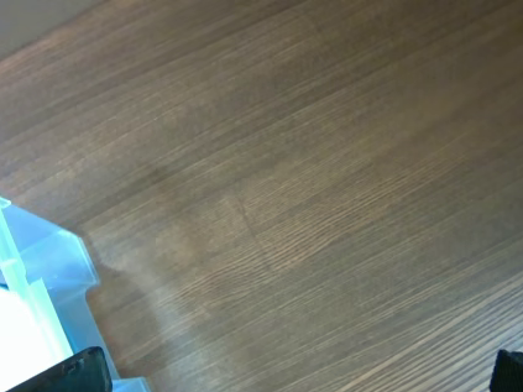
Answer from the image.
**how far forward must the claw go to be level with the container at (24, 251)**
~18.6 cm

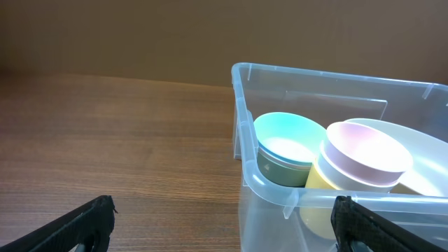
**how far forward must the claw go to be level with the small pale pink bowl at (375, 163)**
~9.6 cm

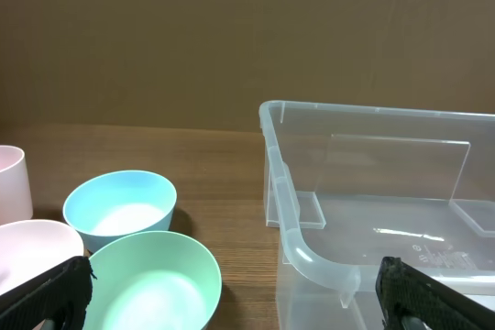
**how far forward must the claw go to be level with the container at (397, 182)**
~29.6 cm

